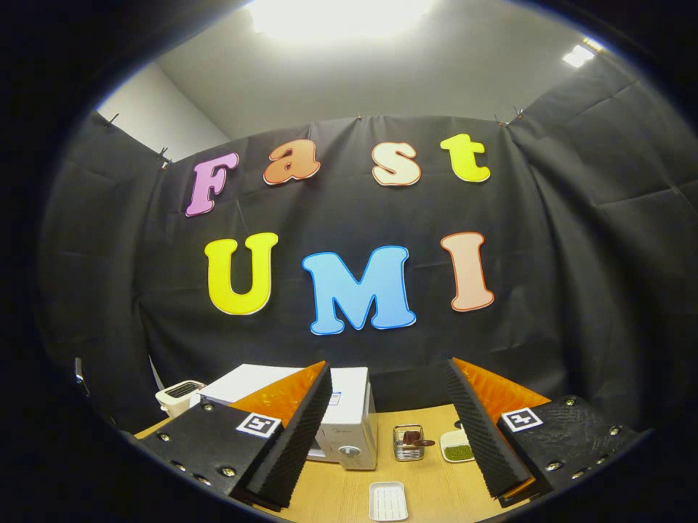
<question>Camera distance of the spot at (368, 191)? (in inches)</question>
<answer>Approximately 31.0 inches.</answer>
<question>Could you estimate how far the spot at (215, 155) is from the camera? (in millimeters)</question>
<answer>Approximately 832 millimeters.</answer>
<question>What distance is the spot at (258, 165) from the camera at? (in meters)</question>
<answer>Approximately 0.814 meters.</answer>
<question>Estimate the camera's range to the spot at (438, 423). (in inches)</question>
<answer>Approximately 19.4 inches.</answer>
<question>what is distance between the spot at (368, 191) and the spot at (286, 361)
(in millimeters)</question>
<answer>Approximately 725 millimeters.</answer>
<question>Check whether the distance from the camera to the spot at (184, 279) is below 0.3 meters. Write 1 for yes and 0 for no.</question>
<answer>0</answer>
